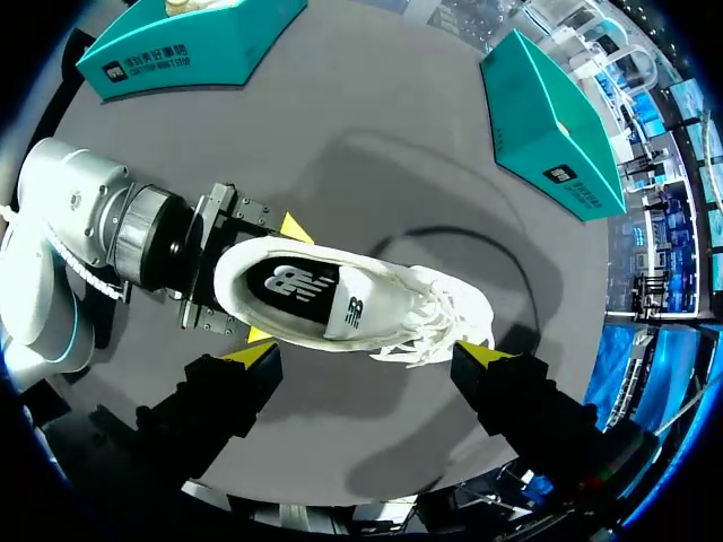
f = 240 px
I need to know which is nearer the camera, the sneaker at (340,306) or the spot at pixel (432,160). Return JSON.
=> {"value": "sneaker at (340,306)"}
